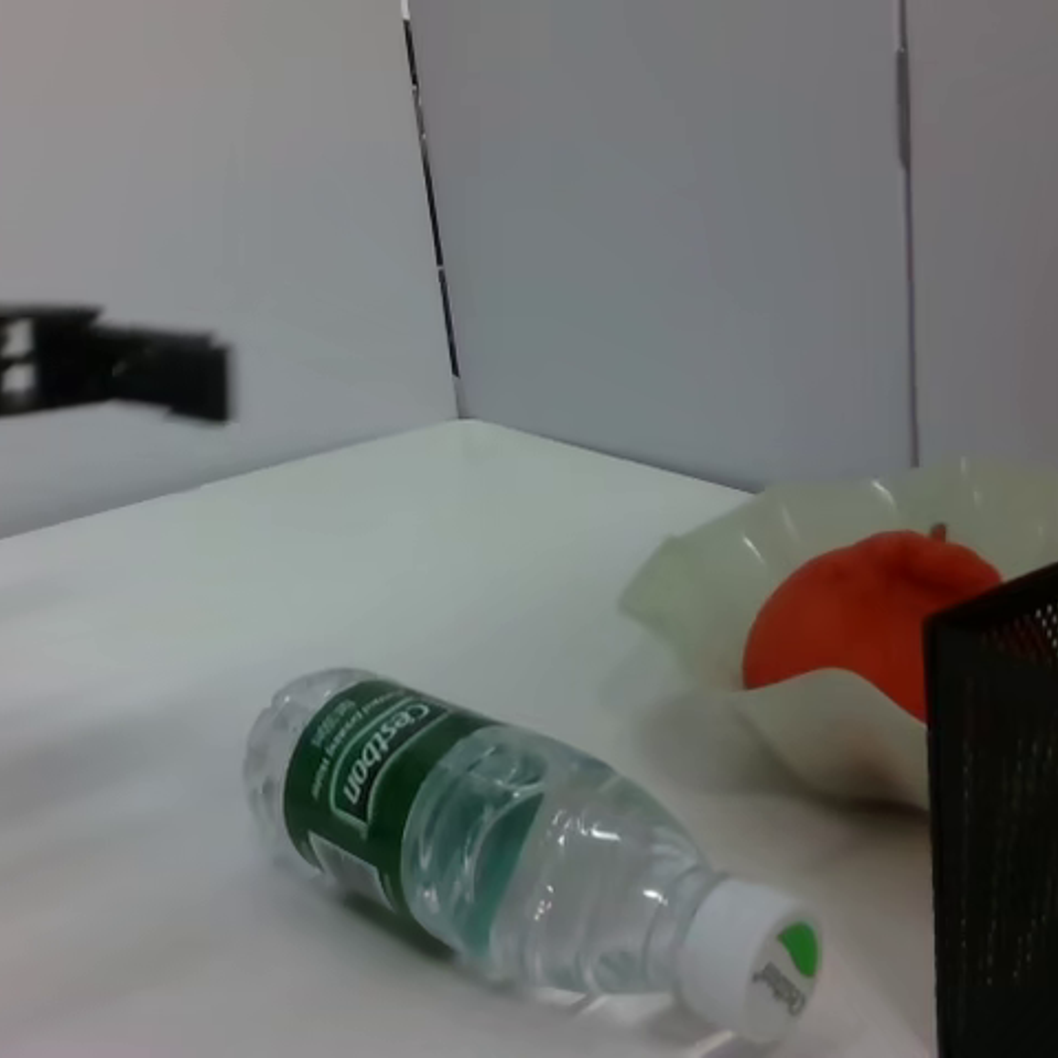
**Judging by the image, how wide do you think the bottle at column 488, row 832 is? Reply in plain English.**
2.3 inches or so.

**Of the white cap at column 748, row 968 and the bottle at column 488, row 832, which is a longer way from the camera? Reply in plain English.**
The bottle is further away.

